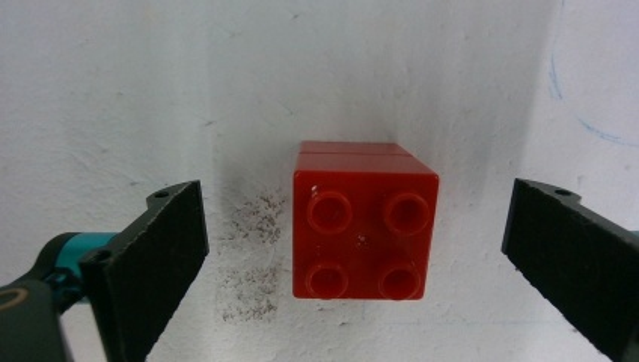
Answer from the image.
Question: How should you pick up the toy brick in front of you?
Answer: Grip its two opposite sides gently and squarely.

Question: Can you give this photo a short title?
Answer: Red toy brick between gripper fingers

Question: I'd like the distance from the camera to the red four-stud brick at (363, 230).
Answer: 7 cm.

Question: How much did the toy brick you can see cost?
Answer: I can't tell that from a photo.

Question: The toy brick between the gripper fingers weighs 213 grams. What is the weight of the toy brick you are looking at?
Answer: The toy brick weighs 213 grams.

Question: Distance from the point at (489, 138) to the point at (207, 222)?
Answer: 10 cm.

